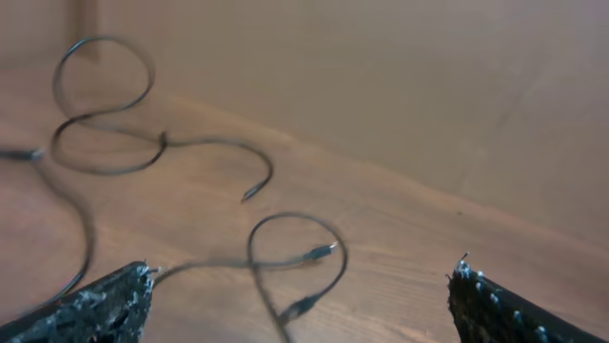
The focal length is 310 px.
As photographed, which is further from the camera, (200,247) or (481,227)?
(481,227)

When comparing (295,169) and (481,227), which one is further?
(481,227)

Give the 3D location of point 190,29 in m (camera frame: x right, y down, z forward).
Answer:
(-0.224, -0.280, 0.601)

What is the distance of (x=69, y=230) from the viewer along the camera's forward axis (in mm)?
327

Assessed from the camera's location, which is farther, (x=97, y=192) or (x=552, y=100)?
(x=552, y=100)

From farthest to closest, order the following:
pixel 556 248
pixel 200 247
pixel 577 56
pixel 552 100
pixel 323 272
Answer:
pixel 556 248 → pixel 552 100 → pixel 577 56 → pixel 323 272 → pixel 200 247

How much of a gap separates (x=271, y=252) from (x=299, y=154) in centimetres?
26.0

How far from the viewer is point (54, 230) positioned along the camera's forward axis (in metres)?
0.322

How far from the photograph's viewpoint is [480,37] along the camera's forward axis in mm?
536

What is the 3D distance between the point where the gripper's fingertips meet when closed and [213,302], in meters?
0.256

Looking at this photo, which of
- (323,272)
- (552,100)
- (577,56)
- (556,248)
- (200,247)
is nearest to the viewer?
(200,247)

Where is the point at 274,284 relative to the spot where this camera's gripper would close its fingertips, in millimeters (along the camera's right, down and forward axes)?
(-34, 94, 258)

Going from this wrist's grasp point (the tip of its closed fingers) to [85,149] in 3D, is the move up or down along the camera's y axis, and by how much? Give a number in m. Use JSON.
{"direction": "up", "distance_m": 0.066}

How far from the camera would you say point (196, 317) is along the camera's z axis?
11.63 inches

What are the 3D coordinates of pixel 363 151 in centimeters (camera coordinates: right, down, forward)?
(12.8, -4.4, 67.2)

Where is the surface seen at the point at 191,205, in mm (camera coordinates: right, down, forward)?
(-151, 44, 411)

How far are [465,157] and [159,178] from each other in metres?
0.582

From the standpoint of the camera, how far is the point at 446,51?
1.819 ft

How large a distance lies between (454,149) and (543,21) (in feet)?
0.843

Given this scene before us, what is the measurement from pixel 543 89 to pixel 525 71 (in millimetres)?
49

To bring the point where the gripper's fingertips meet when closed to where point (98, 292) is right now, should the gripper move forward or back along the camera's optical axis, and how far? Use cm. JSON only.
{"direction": "back", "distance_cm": 2.3}

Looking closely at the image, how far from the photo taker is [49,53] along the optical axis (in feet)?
1.976

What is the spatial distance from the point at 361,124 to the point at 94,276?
1.683 feet

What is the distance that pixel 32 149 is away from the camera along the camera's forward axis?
0.404 m

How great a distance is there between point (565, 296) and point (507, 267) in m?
0.095

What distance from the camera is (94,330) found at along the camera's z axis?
72mm

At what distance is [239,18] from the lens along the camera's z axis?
1.901 ft
